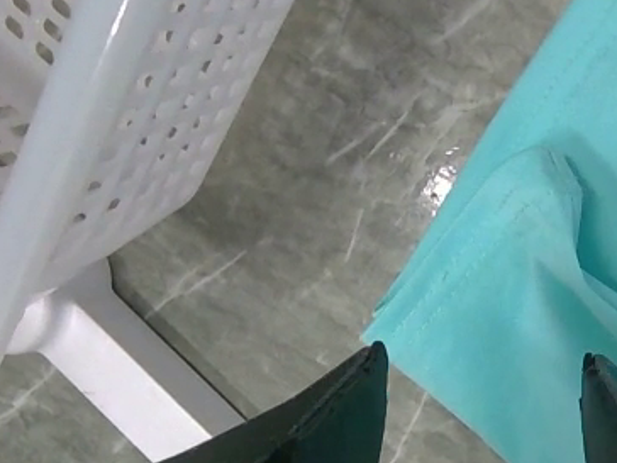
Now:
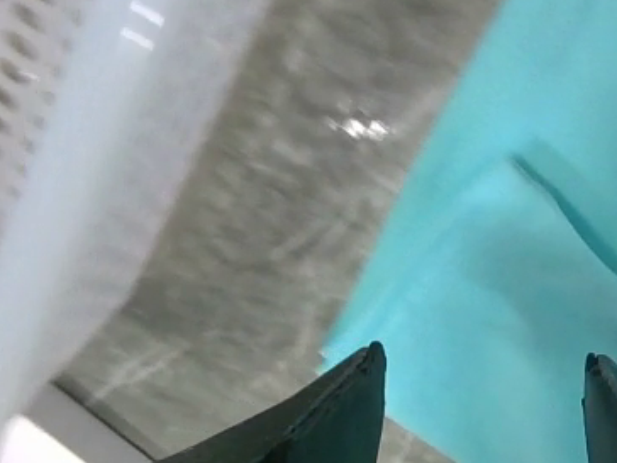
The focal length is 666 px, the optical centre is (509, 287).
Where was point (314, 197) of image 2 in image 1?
[371, 101]
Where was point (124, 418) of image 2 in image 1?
[177, 330]
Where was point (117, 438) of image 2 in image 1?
[169, 350]
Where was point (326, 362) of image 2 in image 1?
[370, 269]
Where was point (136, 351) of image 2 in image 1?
[194, 261]
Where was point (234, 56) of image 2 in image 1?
out of view
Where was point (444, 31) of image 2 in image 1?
out of view
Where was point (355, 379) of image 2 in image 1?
on the gripper
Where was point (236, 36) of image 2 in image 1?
out of view
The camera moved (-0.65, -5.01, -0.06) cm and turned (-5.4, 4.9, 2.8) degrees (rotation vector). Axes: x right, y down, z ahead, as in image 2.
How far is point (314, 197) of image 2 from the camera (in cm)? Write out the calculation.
In image 1: (371, 101)
Lens distortion: small
With the camera's turn undone = (371, 101) rotated by (5.4, -4.9, -2.8) degrees = (294, 35)
Disparity in y = 35 - 197 = -162 px
Pixels from centre = 35 - 287 = -252 px
Depth = (focal length * move down - pixels from centre * move ahead) / disparity = (666 * (-5.01) - (-252) * (-0.06)) / (-162) = (-3336.66 - 15.12) / (-162) = -3351.78 / (-162) = 20.7 cm
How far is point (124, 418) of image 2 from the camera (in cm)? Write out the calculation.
In image 1: (177, 330)
Lens distortion: small
With the camera's turn undone = (177, 330) rotated by (5.4, -4.9, -2.8) degrees = (105, 286)
Disparity in y = 286 - 418 = -132 px
Pixels from centre = 286 - 287 = -1 px
Depth = (focal length * move down - pixels from centre * move ahead) / disparity = (666 * (-5.01) - (-1) * (-0.06)) / (-132) = (-3336.66 - 0.06) / (-132) = -3336.72 / (-132) = 25.3 cm
